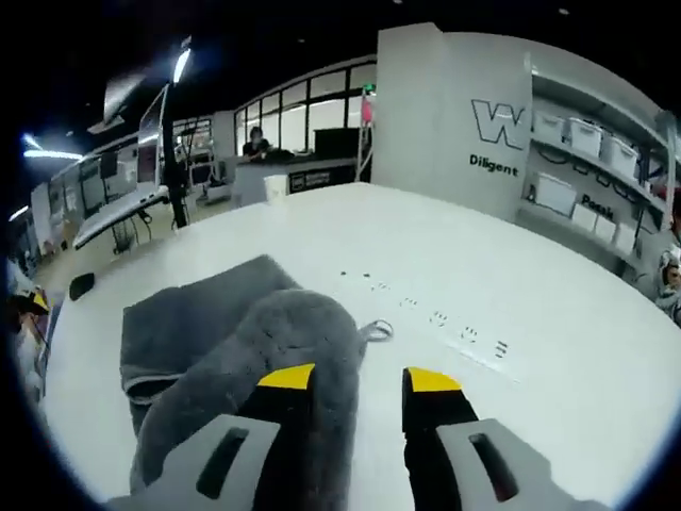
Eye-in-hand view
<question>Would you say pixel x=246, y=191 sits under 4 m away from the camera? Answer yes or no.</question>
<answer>yes</answer>
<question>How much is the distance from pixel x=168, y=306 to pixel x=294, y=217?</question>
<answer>about 0.37 m</answer>
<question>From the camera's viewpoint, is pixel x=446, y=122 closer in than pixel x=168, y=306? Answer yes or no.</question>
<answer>no</answer>
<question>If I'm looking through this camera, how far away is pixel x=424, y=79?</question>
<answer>about 1.72 m</answer>
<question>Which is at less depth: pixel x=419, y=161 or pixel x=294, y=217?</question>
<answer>pixel x=294, y=217</answer>
